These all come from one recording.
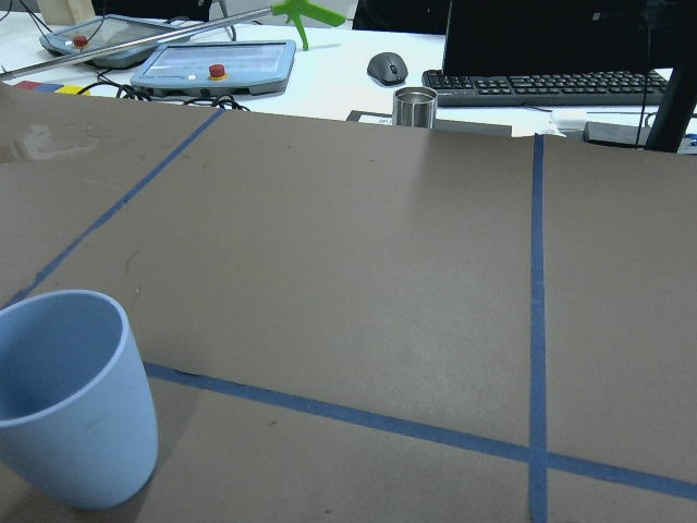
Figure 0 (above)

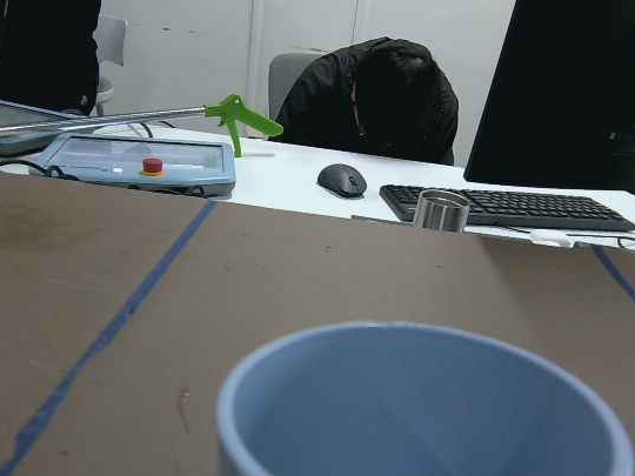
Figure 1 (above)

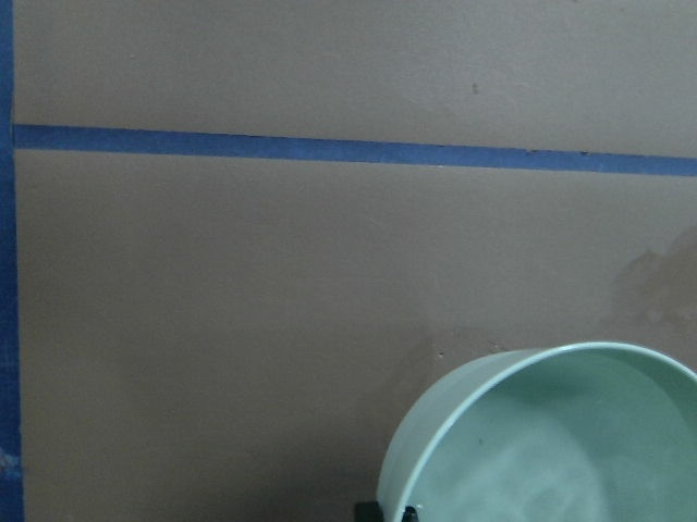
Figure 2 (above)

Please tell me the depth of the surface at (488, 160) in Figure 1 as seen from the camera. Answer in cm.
61.5
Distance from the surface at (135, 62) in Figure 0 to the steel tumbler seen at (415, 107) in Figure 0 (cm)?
72.5
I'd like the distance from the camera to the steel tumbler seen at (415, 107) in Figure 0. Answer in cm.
63.3
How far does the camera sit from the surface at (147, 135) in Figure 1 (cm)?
107.1
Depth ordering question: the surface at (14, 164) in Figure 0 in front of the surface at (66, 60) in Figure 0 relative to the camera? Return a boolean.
True
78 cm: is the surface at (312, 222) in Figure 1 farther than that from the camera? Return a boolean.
False
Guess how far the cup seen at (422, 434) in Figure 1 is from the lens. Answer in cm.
18.4
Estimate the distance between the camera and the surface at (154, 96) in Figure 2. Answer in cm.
21.6
